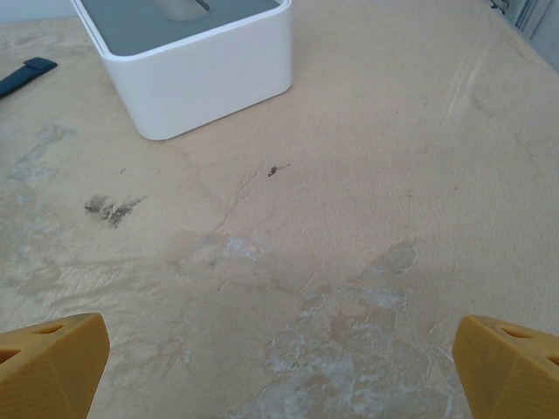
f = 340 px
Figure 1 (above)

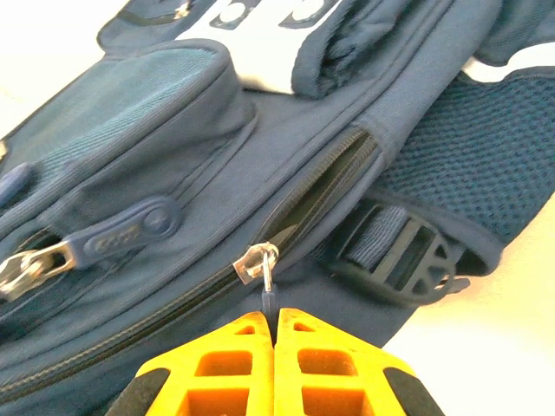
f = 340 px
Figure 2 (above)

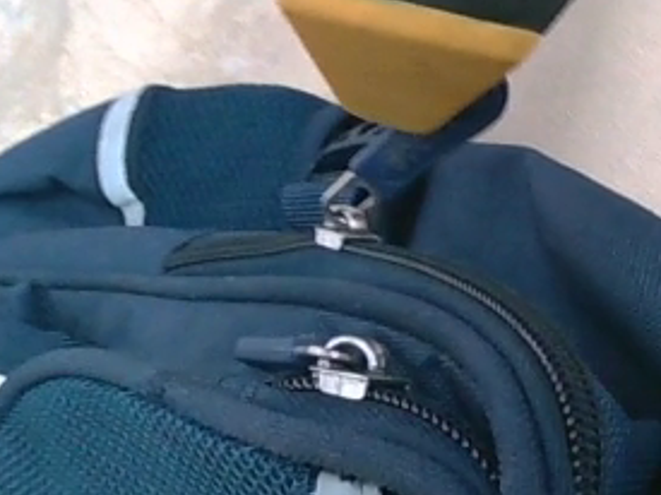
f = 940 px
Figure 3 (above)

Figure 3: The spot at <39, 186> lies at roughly 10.5 inches from the camera.
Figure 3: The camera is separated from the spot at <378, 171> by 6.5 inches.
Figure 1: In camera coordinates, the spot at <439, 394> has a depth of 5.3 inches.
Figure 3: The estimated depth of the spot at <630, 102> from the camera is 10.3 inches.
